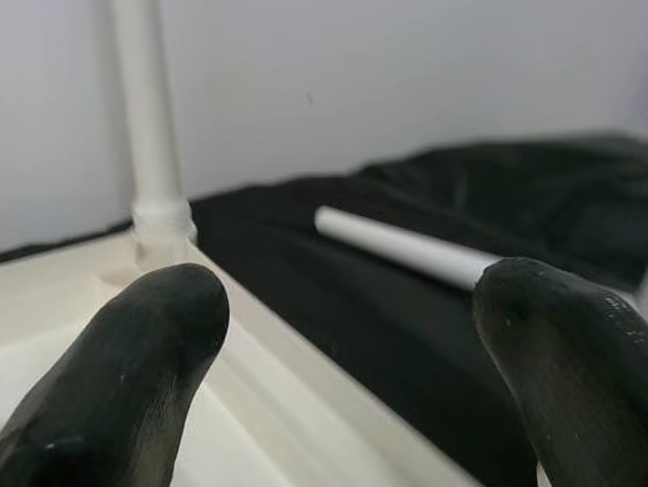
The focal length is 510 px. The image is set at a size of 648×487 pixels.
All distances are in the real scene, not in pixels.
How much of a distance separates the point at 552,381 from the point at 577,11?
97.1 cm

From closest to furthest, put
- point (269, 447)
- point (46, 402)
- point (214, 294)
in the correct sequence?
point (46, 402), point (214, 294), point (269, 447)

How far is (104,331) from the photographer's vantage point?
6.9 cm

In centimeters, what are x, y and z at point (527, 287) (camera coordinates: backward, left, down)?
(-8.6, -3.4, 0.7)

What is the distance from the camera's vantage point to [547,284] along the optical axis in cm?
8.4

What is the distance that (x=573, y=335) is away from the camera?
0.238 feet

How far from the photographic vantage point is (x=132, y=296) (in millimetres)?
78

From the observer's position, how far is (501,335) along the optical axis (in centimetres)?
9.3

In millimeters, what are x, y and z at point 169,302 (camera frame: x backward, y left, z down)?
(-77, 24, 9)

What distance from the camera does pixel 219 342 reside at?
93 mm

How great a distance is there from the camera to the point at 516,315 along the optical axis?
0.284 ft

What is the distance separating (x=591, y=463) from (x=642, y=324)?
0.79 inches

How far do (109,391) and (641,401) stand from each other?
64mm

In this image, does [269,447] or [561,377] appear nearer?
[561,377]

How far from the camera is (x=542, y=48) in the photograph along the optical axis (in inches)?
33.94

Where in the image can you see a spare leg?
(403, 247)
